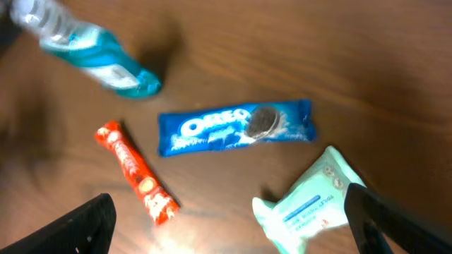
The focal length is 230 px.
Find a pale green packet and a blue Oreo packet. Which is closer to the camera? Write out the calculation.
Pale green packet: pixel (308, 212), depth ≈ 25.5 cm
Blue Oreo packet: pixel (227, 128), depth ≈ 29.0 cm
Compare the depths: 25.5 < 29.0
Closer: pale green packet
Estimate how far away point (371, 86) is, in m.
0.30
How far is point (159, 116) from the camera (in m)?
0.31
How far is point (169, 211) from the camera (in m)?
0.29
